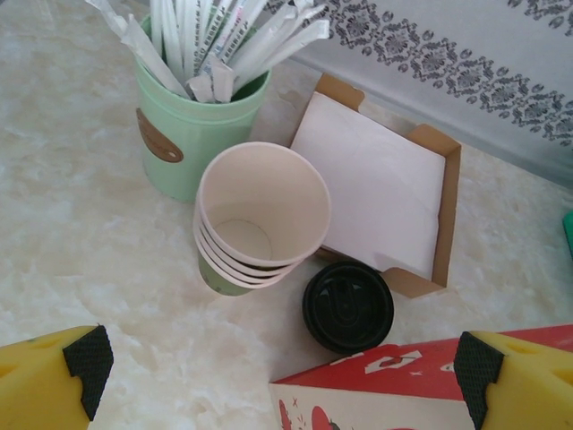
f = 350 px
Prompt: Which way should the pale green cup slide to get farther from the centre of the photo, left or right?
Response: Left

Prompt: Where should a text box go to avoid covering the pale green cup, right or left?
Response: Right

Prompt: Sweeping left in the camera image, does the gripper travel toward or away from the loose black lid?
Response: Away from

Prompt: Scrolling through this picture from its lower end, which of the pale green cup or the loose black lid do you come across first?
Response: The loose black lid

